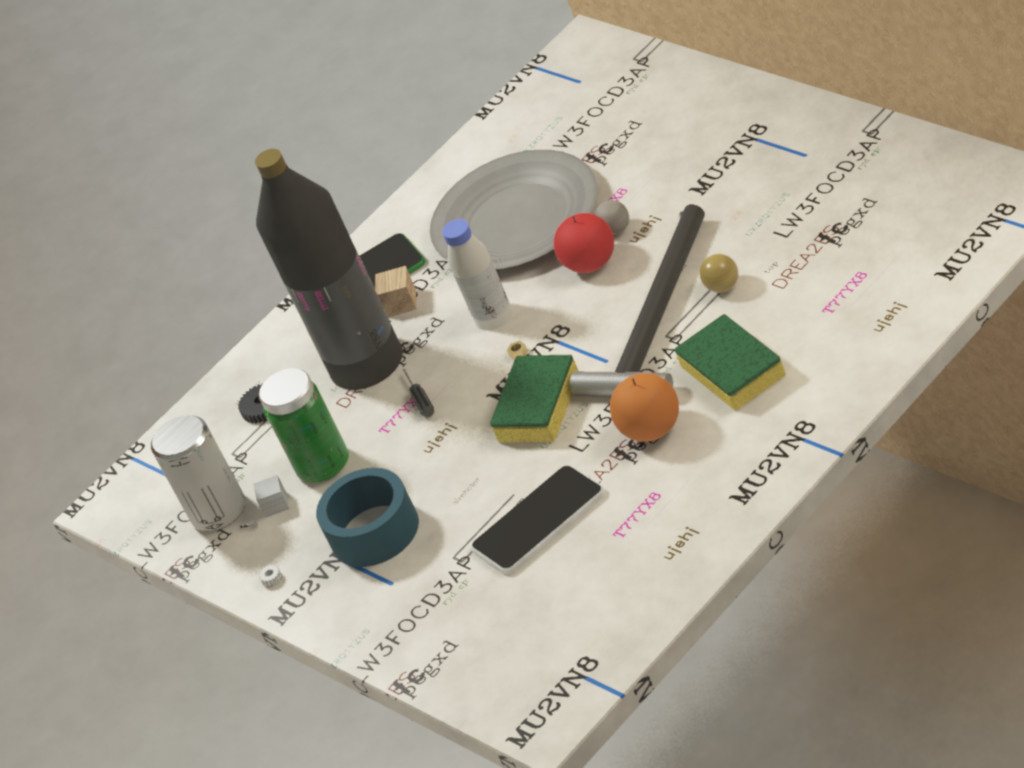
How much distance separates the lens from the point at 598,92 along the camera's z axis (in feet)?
13.277

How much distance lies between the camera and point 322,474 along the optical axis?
3690 millimetres

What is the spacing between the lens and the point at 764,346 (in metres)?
3.592

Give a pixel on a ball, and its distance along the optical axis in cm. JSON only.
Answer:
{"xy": [614, 215], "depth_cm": 381.9}

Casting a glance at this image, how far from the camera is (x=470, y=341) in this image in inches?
149.40

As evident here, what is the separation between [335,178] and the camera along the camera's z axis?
520.9 centimetres

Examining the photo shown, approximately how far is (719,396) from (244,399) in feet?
1.877

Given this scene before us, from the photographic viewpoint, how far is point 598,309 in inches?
148.20

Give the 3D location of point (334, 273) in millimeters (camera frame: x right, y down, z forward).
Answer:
(-193, -120, 3688)

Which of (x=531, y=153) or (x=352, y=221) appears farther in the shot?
(x=352, y=221)

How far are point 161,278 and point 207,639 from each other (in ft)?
2.613

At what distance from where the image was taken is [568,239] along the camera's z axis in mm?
3776

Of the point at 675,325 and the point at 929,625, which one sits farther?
the point at 929,625

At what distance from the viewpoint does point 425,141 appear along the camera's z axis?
204.85 inches

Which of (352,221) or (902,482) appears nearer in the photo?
(902,482)

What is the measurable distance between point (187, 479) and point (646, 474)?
498mm

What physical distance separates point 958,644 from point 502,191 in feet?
2.609

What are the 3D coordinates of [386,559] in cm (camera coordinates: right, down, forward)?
(-13.2, 18.5, 358.1)
